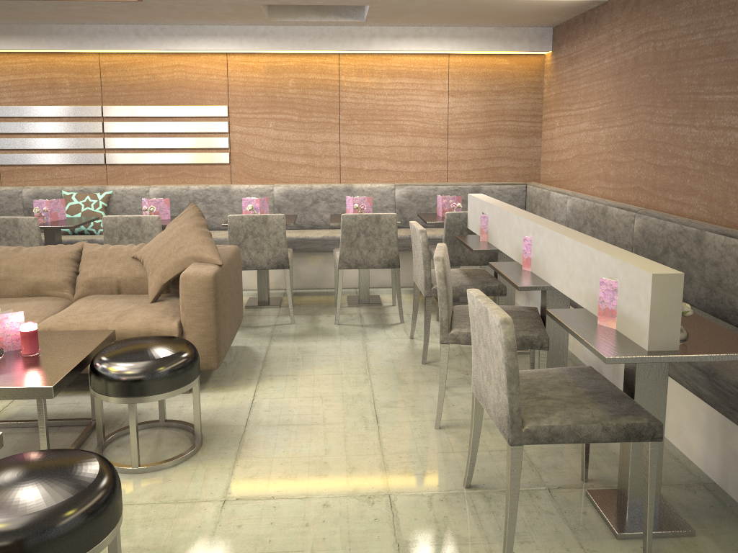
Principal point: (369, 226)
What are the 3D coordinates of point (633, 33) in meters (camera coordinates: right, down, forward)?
(1.66, -1.21, 4.00)

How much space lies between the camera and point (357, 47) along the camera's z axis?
211 inches

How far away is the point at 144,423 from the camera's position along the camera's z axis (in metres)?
2.81

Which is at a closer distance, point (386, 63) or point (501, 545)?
point (501, 545)

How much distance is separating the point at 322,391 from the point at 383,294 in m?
1.98

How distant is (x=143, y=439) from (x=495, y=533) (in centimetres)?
152

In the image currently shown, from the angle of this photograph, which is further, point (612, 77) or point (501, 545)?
point (612, 77)

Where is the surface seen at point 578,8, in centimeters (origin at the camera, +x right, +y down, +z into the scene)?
(151, -158, 460)

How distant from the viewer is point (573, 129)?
5.00m

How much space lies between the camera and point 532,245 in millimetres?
2908

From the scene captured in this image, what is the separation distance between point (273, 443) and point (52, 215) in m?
2.97

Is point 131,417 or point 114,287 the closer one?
point 131,417

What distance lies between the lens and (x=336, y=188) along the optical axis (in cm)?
553

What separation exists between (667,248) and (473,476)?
1654 mm

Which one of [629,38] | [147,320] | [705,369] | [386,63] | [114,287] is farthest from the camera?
[386,63]

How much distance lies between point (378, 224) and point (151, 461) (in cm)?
216

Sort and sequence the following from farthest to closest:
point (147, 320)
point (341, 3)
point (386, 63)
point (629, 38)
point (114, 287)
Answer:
point (386, 63)
point (341, 3)
point (629, 38)
point (114, 287)
point (147, 320)

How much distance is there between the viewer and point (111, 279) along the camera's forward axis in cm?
350

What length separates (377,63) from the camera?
5.57 metres

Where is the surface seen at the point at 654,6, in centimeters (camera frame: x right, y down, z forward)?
(167, -129, 372)

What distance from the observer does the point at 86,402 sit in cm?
308

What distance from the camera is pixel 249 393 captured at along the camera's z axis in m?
3.19

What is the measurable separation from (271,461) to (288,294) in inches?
73.8
